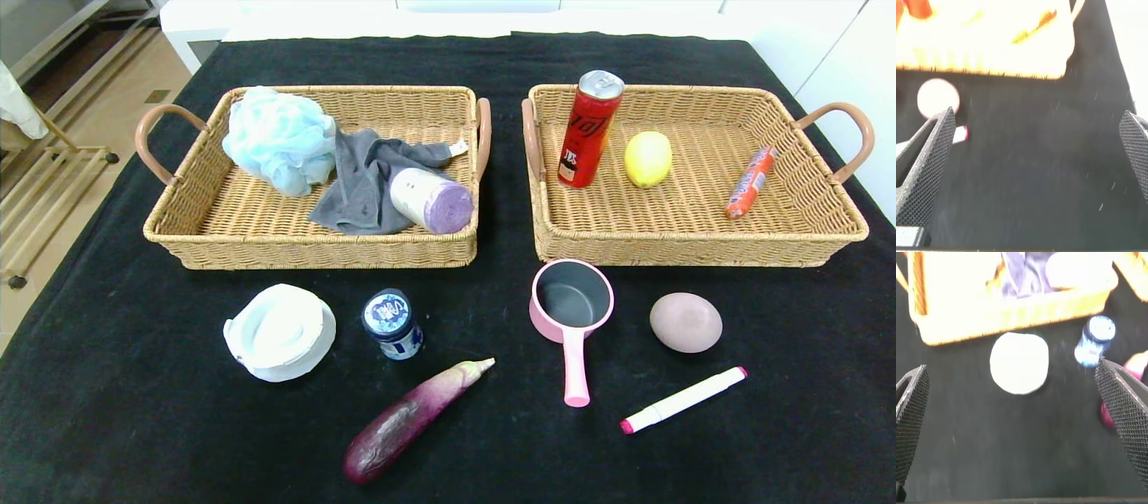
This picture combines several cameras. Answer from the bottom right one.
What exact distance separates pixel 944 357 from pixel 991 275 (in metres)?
0.231

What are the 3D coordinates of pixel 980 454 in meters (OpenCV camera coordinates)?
(-0.062, 0.115, 0.334)

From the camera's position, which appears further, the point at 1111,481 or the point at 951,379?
the point at 951,379

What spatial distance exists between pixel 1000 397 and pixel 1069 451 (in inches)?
5.47

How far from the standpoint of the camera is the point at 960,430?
350 millimetres

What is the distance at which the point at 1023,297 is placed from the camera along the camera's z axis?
0.472 m

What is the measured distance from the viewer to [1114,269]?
568mm

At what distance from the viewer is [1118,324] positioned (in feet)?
1.591

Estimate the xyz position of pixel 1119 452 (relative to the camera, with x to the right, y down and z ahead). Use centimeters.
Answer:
(14.4, 11.1, 35.7)

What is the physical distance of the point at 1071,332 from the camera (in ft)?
1.541

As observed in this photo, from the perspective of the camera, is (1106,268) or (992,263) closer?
(1106,268)

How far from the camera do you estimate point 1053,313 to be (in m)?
0.459

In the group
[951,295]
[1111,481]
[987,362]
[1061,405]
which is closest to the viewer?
[1111,481]

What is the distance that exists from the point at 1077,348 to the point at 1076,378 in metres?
0.057

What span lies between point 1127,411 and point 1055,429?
0.273 m

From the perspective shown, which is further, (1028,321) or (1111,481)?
(1028,321)

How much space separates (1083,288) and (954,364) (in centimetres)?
29.2

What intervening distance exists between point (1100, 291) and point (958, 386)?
31.7 centimetres

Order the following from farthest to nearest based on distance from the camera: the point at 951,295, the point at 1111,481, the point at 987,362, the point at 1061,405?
the point at 951,295 > the point at 987,362 > the point at 1061,405 > the point at 1111,481

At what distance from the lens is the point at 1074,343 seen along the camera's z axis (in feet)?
1.499

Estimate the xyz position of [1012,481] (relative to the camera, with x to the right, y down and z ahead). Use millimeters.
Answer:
(-14, 146, 320)

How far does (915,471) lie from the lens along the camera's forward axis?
1.024 ft

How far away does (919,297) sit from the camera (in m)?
0.441
